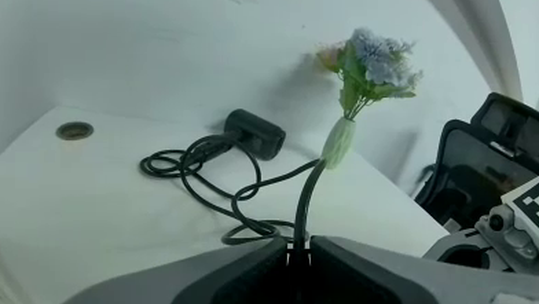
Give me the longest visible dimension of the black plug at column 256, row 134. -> Approximately 0.126m.
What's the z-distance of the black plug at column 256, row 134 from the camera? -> Approximately 0.408m.
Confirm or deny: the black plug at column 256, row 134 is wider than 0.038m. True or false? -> True.
